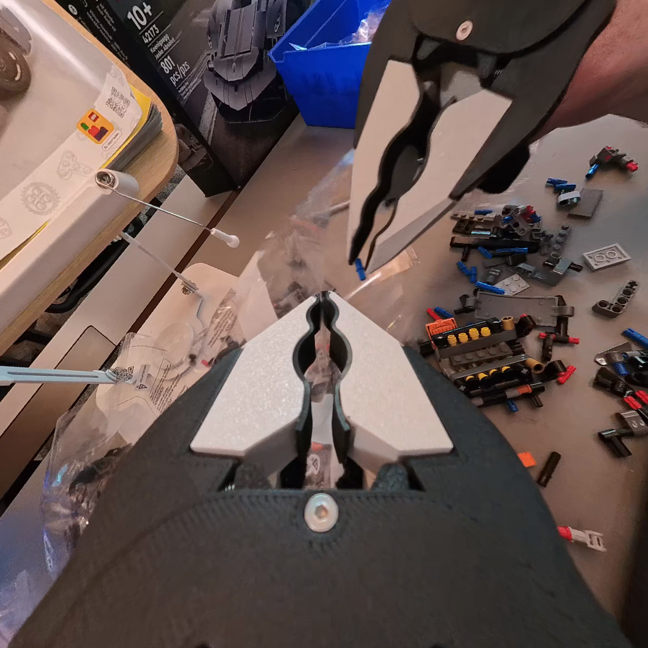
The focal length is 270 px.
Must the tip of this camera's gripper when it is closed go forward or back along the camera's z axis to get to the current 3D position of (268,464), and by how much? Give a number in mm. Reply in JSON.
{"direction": "back", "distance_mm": 83}

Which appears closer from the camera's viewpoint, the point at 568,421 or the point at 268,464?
the point at 268,464

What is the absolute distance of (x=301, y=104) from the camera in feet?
1.376

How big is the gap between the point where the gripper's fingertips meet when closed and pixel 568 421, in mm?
191

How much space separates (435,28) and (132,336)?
42.8 cm

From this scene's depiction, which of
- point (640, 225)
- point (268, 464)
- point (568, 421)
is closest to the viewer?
point (268, 464)

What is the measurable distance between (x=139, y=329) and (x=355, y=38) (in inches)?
20.57

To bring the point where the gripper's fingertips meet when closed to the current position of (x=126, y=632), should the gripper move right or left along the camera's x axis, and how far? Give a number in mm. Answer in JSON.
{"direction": "left", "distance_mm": 27}

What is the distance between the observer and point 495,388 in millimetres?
186

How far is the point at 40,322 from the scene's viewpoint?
1.777 m

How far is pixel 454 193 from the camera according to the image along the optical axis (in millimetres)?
132

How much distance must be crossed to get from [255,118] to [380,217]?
0.925 ft

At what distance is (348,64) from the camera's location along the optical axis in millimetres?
322

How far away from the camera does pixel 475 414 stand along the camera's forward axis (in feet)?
0.235

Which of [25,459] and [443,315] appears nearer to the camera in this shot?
[443,315]

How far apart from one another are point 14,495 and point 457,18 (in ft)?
2.005

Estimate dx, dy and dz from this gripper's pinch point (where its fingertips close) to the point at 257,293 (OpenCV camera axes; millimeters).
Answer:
(-53, -9, 65)

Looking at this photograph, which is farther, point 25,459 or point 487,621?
point 25,459

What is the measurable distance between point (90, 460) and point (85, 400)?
0.377 feet

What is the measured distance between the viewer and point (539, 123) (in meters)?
0.110

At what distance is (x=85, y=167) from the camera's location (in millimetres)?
181

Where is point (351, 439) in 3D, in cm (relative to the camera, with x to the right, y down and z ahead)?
(0.7, 2.9, 6.9)

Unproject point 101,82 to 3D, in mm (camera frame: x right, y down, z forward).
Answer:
(-143, -155, 175)

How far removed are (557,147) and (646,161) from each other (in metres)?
0.070

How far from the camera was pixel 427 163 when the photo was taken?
0.137 m

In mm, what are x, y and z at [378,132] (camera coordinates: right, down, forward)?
(29, -104, 147)

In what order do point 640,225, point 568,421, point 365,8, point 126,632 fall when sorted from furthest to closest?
point 365,8, point 640,225, point 568,421, point 126,632
